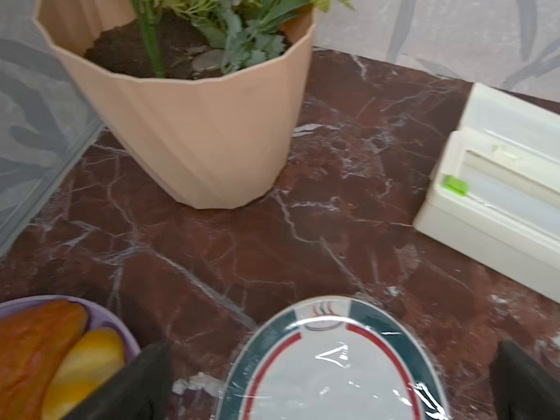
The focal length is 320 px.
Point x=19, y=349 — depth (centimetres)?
26.2 cm

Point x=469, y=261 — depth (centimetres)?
33.2 cm

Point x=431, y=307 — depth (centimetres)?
31.3 cm

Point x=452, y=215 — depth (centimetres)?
29.5 cm

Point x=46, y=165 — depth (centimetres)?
44.3 cm

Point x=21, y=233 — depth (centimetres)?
36.2 cm

